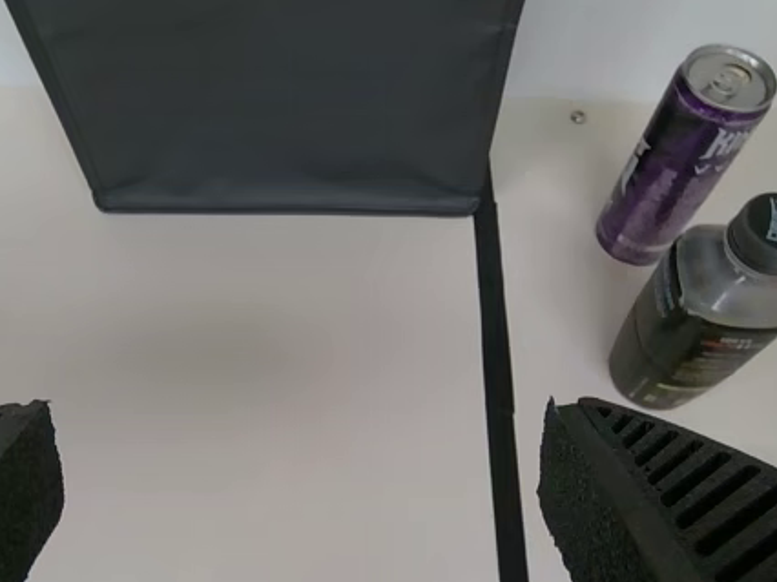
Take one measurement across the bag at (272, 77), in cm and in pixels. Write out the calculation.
Actual size: about 28.9 cm
Edge pixels: (41, 77), (504, 77)
Apparent size = 504 - 41 = 463 px
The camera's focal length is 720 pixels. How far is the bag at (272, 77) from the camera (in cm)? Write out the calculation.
Depth = focal length * actual size / apparent size = 720 * 28.9 / 463 = 44.9 cm
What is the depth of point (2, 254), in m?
0.527
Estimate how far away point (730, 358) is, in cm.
40.8
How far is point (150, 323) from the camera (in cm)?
50.4
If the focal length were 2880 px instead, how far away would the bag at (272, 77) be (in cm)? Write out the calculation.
Depth = focal length * actual size / apparent size = 2880 * 28.9 / 463 = 179.8 cm
